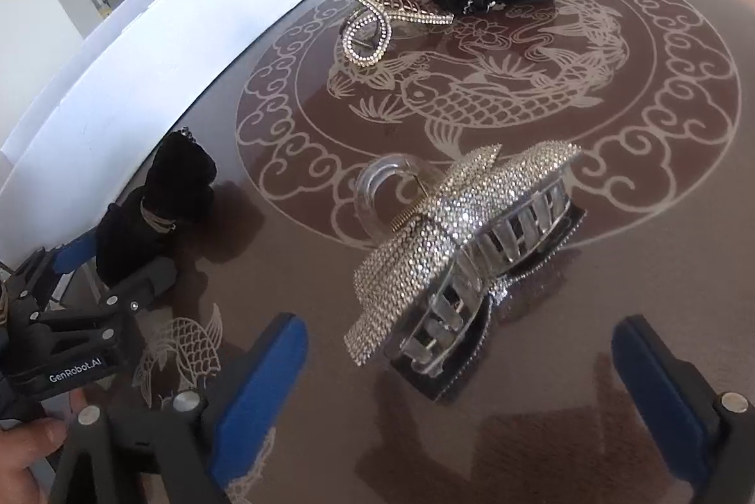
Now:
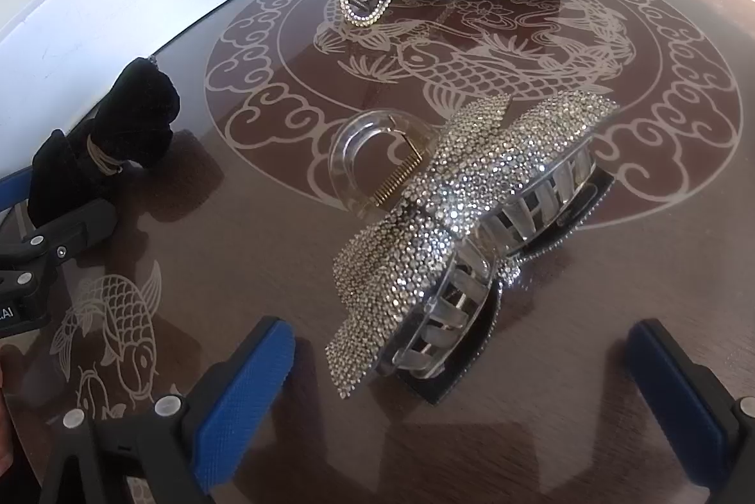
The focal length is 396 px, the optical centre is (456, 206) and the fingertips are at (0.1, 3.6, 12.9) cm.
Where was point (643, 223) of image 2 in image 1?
[625, 235]
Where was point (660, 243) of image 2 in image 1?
[642, 253]
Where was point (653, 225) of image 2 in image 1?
[636, 236]
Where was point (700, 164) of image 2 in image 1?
[690, 166]
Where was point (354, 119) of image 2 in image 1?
[368, 165]
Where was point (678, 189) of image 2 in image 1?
[665, 196]
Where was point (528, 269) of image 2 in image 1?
[514, 287]
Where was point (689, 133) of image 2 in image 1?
[680, 134]
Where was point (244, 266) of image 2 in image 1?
[287, 301]
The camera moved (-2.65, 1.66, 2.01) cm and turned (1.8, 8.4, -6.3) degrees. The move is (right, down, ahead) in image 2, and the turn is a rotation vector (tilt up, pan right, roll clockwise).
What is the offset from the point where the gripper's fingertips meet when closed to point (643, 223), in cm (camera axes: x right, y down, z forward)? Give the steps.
Match in image 1: (625, 235)
Lens distortion: noticeable, but triangulation still works here
With the camera's turn undone = (625, 235) rotated by (-1.8, -8.4, 6.3) degrees = (556, 260)
Parallax in x = 556 - 643 = -87 px
Pixels from centre = 556 - 456 = 100 px
Depth = (focal length × move right - pixels from centre × move ahead) / parallax = (396 × (-2.65) - 100 × 2.01) / (-87) = (-1049.4 - 201) / (-87) = -1250.4 / (-87) = 14.4 cm
Right of the camera ≈ 7.4 cm
Down from the camera ≈ 0.6 cm
Offset = (right, down, depth) - fingertips = (7.4, 0.6, 14.4) - (0.1, 3.6, 12.9) = (7.3, -3.0, 1.5) cm
Between the fingers? no
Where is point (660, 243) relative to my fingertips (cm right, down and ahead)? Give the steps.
Match in image 1: (642, 253)
Lens distortion: noticeable, but triangulation still works here
With the camera's turn undone = (642, 253) rotated by (-1.8, -8.4, 6.3) degrees = (570, 279)
Parallax in x = 570 - 660 = -90 px
Pixels from centre = 570 - 456 = 114 px
Depth = (focal length × move right - pixels from centre × move ahead) / parallax = (396 × (-2.65) - 114 × 2.01) / (-90) = (-1049.4 - 229.14) / (-90) = -1278.54 / (-90) = 14.2 cm
Right of the camera ≈ 8.1 cm
Down from the camera ≈ 1.5 cm
Offset = (right, down, depth) - fingertips = (8.1, 1.5, 14.2) - (0.1, 3.6, 12.9) = (8.0, -2.1, 1.3) cm
Between the fingers? no
